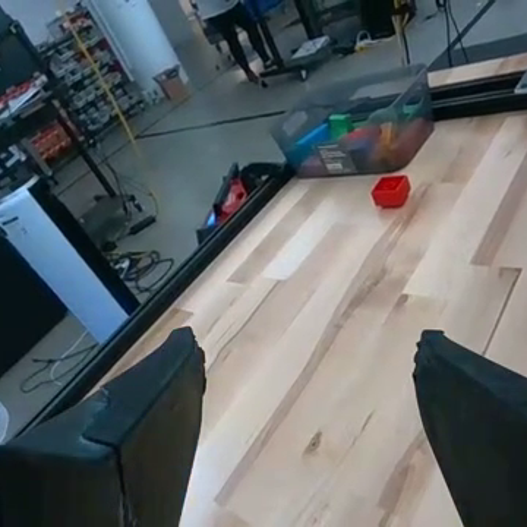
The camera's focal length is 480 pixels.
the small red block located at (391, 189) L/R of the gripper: right
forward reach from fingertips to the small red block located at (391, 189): 423 millimetres
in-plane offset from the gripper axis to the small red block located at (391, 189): 124 millimetres right; 41 millimetres down
